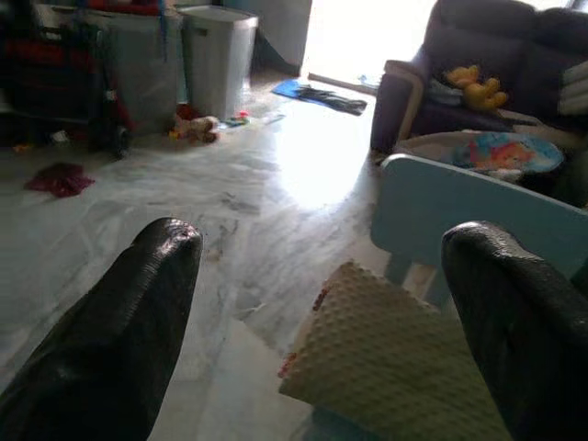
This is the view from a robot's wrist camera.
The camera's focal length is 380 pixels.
[request] Which is at less depth: the point at (282,276) or the point at (358,317)? Use a full sentence.
[reply] Comparing the point at (282,276) with the point at (358,317), the nearer to the camera is the point at (358,317).
[request] Which is at less depth: the point at (456,364) or the point at (513,410)? Use a full sentence.
[reply] Comparing the point at (456,364) with the point at (513,410), the nearer to the camera is the point at (513,410).
[request] Give me the depth of the point at (481,351). Use a full sentence.
[reply] From where the picture was taken, the point at (481,351) is about 8.3 cm away.
[request] the camera and the point at (503,397) more than 3.1 cm apart? Reply YES or NO.
[reply] YES.
